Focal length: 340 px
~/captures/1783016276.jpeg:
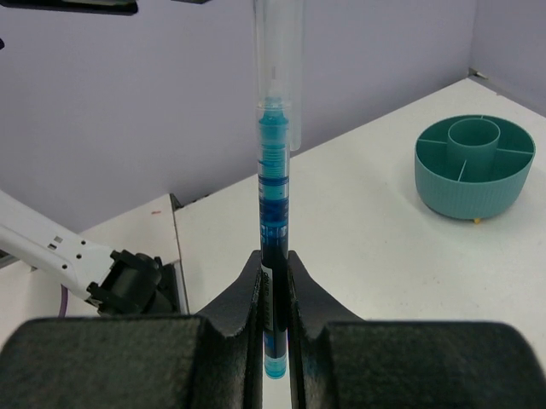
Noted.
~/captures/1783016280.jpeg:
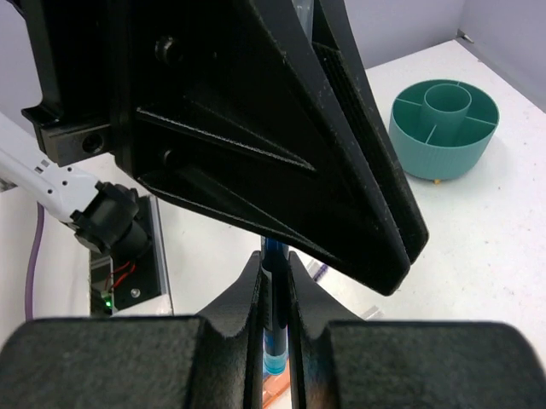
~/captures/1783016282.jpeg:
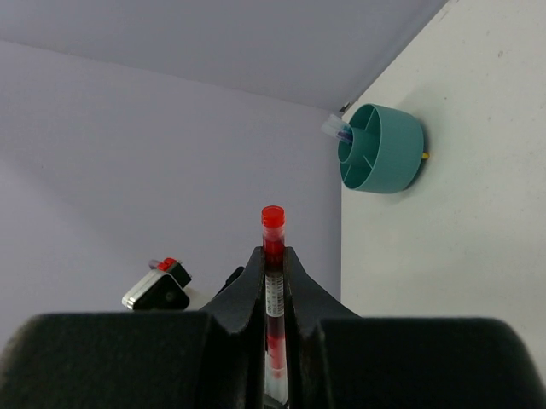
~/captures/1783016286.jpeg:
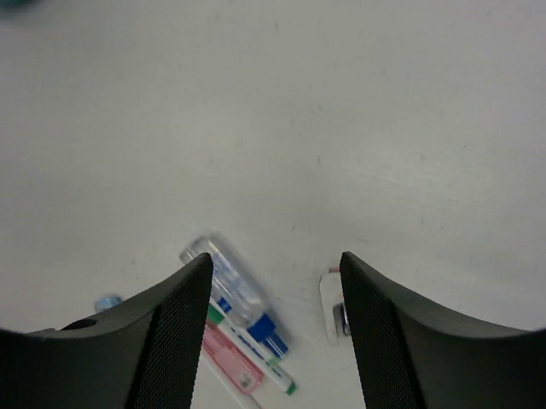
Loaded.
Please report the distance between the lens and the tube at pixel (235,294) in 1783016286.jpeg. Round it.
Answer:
About 31 cm from the camera.
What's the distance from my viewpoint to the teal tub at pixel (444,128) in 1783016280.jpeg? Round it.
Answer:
Maybe 48 cm.
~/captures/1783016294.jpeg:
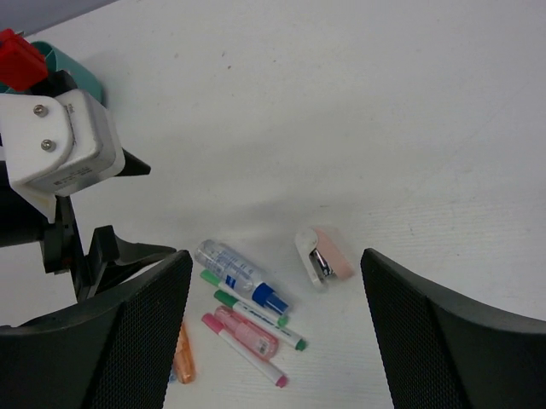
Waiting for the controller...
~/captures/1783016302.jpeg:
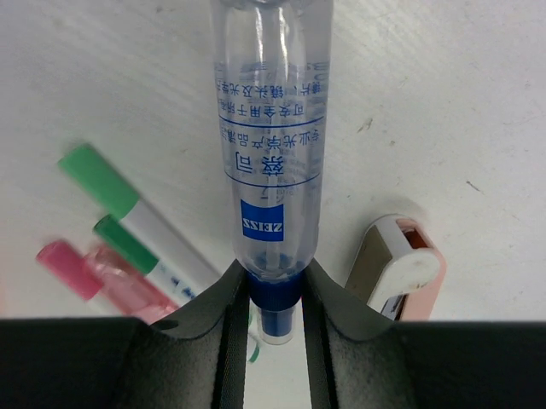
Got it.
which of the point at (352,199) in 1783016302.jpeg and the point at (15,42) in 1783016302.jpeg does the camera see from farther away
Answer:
The point at (352,199) in 1783016302.jpeg is the more distant one.
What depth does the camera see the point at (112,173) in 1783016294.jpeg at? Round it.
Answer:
17 cm.
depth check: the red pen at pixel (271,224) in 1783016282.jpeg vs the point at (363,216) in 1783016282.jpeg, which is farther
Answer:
The more distant is the point at (363,216) in 1783016282.jpeg.
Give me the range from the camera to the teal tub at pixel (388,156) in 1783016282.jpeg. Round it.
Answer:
The teal tub at pixel (388,156) in 1783016282.jpeg sits about 51 cm away.
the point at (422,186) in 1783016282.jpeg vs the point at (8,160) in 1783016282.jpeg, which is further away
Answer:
My answer is the point at (8,160) in 1783016282.jpeg.
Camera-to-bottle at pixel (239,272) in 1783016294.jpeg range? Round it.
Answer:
About 38 cm from the camera.
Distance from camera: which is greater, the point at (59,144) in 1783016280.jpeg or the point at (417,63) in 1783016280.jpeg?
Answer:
The point at (417,63) in 1783016280.jpeg is farther.
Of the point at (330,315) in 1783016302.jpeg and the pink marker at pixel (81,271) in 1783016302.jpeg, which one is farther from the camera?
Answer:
That would be the pink marker at pixel (81,271) in 1783016302.jpeg.
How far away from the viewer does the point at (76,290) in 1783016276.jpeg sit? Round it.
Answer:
About 40 cm.
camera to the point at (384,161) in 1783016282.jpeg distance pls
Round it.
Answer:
It's about 52 cm away.
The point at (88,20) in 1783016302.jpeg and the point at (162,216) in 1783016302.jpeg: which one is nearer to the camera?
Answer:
The point at (88,20) in 1783016302.jpeg.
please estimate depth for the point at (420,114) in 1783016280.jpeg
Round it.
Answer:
About 50 cm from the camera.
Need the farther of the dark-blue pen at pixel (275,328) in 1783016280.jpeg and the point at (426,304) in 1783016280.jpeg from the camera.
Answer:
The point at (426,304) in 1783016280.jpeg.
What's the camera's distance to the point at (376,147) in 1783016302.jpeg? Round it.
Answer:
14 cm, roughly.
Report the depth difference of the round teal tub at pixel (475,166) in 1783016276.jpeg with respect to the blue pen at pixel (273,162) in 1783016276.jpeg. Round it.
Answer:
Around 35 cm, I think.
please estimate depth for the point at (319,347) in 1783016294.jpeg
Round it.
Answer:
I'd estimate 35 cm.
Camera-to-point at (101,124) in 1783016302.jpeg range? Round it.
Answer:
It's 12 cm away.
